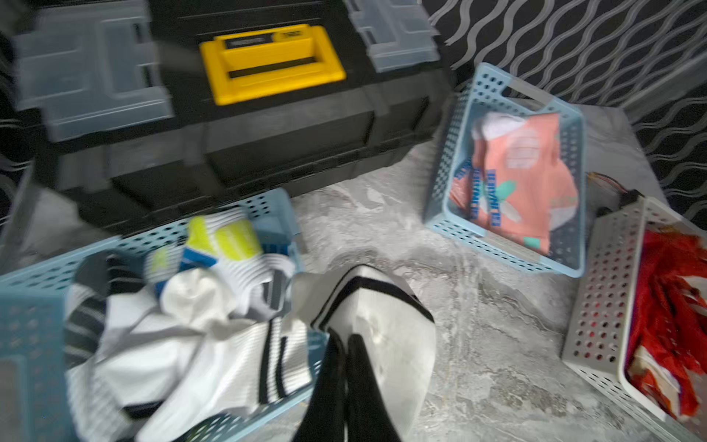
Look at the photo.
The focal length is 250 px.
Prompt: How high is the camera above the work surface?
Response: 36.5 centimetres

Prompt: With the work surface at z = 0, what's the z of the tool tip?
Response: 25.9 centimetres

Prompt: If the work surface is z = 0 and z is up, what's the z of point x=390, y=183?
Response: 0.0 centimetres

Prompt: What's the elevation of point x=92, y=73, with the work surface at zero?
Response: 18.1 centimetres

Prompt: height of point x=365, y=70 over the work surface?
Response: 18.0 centimetres

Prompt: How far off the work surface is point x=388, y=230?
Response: 0.0 centimetres

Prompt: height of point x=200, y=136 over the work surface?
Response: 17.5 centimetres

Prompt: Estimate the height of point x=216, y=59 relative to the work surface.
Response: 18.0 centimetres

